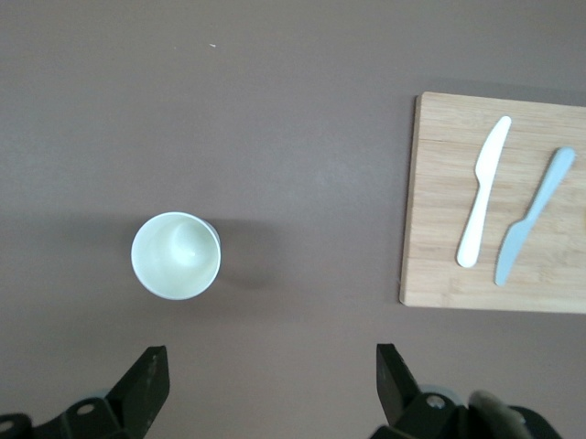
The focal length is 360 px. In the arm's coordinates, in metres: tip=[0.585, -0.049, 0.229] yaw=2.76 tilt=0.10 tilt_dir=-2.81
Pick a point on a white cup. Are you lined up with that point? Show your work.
White cup: at (176, 251)
Where the gripper would land: (268, 263)
Gap right in the picture ≈ -0.098 m
Gap up in the picture ≈ 0.017 m
Picture right, in the arm's axes = (cos(yaw), sin(yaw)) = (cos(2.76), sin(2.76)) = (-0.928, 0.372)
Picture up, in the arm's axes = (-sin(yaw), cos(yaw)) = (-0.372, -0.928)
Move = gap right × picture right + gap up × picture up = -0.098 × (-0.928, 0.372) + 0.017 × (-0.372, -0.928) = (0.085, -0.052) m
New position = tip + move = (0.585, -0.049) + (0.085, -0.052) = (0.670, -0.101) m
Distance to move = √(0.085² + (-0.052)²) = 0.100 m
Lined up (within 0.02 m)? 0.100 ≥ 0.02, so no
